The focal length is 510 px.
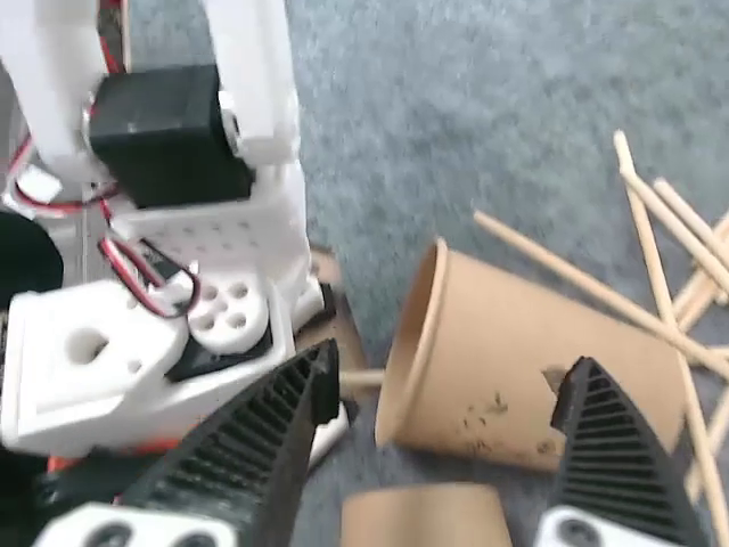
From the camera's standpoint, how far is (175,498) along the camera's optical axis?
81mm

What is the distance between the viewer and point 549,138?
269 mm

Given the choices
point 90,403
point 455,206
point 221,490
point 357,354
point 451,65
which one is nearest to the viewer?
point 221,490

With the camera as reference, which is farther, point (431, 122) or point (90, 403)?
point (431, 122)

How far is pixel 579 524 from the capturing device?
7.5 cm

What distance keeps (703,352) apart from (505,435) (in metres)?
0.107

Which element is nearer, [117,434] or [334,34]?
[117,434]

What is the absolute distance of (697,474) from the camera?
0.652 feet

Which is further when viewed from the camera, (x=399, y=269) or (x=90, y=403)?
(x=399, y=269)

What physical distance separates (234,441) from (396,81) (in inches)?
9.59

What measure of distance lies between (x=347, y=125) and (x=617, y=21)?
0.560 ft

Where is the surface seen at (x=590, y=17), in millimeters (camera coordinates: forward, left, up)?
(301, -125, 150)

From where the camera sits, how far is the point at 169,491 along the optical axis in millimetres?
81

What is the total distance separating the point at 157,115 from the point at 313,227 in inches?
5.34

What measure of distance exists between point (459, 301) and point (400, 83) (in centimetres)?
17.0

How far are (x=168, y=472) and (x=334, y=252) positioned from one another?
0.170 m

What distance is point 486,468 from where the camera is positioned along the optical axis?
8.03 inches

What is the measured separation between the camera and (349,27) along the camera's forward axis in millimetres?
307

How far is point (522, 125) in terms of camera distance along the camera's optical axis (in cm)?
27.3

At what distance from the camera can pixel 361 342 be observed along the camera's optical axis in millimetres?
229

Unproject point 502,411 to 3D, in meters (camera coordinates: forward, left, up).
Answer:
(0.164, -0.041, -0.044)

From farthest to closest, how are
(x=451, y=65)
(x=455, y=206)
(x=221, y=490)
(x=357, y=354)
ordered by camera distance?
(x=451, y=65), (x=455, y=206), (x=357, y=354), (x=221, y=490)

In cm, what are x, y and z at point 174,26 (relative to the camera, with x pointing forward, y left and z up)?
(31.8, 12.4, 15.3)
